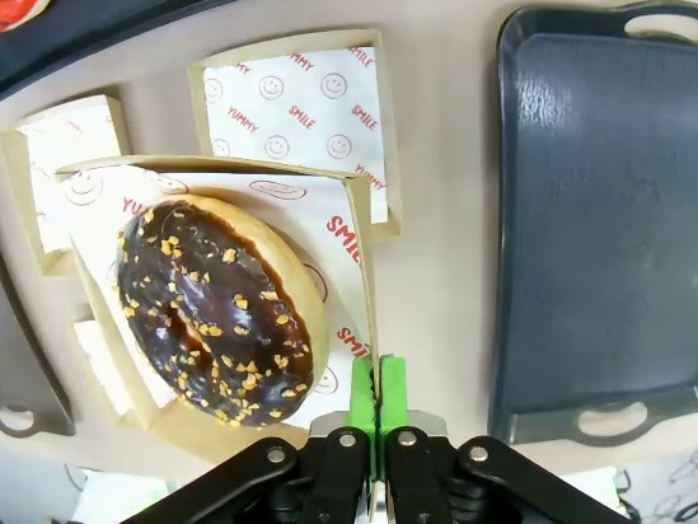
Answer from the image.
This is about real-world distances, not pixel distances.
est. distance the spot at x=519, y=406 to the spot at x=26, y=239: 20.6 inches
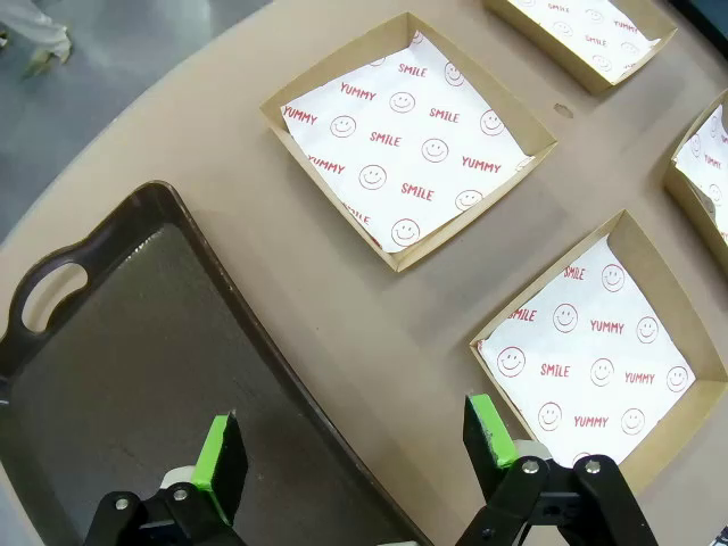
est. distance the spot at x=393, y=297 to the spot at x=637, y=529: 7.7 inches
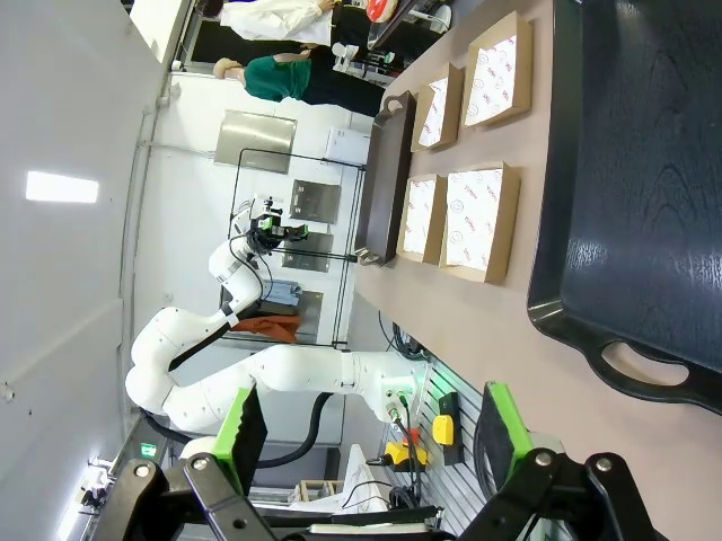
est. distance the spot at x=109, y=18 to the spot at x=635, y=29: 140.5 inches
